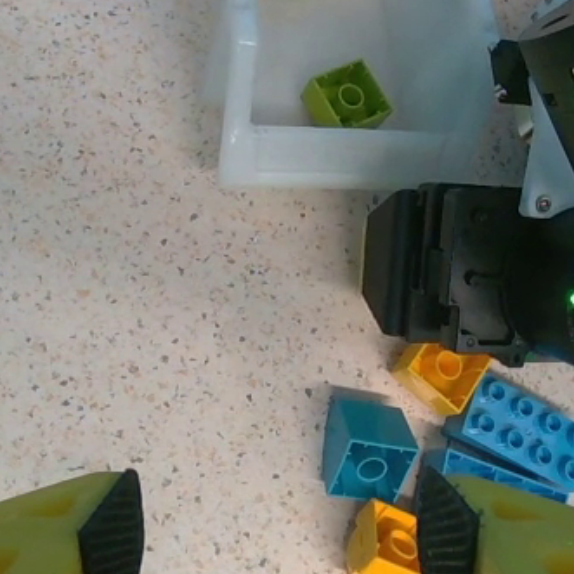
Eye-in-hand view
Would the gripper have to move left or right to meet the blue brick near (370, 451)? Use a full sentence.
Compared with the jaws, the blue brick near (370, 451) is off to the right.
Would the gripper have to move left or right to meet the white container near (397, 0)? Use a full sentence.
Compared with the jaws, the white container near (397, 0) is off to the right.
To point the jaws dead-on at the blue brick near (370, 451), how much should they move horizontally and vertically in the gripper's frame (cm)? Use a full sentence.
To center the blue brick near (370, 451) on the tool axis, the gripper moves 3.7 cm right and 12.8 cm down.
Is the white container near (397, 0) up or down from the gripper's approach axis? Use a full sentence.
In the end effector's frame, the vertical direction toward the white container near (397, 0) is up.
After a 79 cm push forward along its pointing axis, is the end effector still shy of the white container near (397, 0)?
No
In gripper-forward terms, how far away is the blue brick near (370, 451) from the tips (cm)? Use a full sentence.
The approach depth from the fingertips to the blue brick near (370, 451) is about 15.1 cm.
